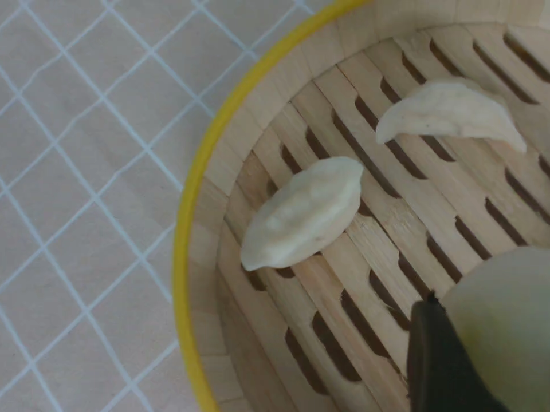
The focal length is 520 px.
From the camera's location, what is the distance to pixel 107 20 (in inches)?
13.49

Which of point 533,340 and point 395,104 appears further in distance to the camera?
point 395,104

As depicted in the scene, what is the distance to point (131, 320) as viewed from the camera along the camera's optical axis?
0.273 meters

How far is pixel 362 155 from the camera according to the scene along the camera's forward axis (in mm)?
226

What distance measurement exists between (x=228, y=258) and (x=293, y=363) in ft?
0.169

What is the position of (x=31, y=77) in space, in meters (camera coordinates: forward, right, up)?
(0.345, -0.157, 0.083)

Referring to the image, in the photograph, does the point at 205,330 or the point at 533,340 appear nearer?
the point at 533,340

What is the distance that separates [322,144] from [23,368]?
0.200m

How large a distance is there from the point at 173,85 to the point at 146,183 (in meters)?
0.062

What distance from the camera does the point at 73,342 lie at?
10.97 inches

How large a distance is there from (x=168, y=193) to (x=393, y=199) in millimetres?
131

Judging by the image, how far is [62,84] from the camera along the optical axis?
337mm

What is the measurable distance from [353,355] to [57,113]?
0.239 metres

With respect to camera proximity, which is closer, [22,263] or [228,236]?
[228,236]

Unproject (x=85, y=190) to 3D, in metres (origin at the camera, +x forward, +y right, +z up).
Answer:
(0.307, -0.110, 0.009)

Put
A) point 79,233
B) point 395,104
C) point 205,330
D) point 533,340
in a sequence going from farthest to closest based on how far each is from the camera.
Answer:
point 79,233, point 395,104, point 205,330, point 533,340

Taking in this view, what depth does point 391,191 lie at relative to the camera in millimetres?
219

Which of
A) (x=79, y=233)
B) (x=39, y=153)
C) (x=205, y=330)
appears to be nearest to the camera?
(x=205, y=330)

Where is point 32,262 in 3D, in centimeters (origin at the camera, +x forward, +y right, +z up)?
(30.2, -13.8, -3.2)

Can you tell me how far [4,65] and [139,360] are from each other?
223mm

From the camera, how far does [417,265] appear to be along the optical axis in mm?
209

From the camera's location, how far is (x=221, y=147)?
0.217 meters

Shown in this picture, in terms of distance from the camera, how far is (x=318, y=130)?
234 millimetres
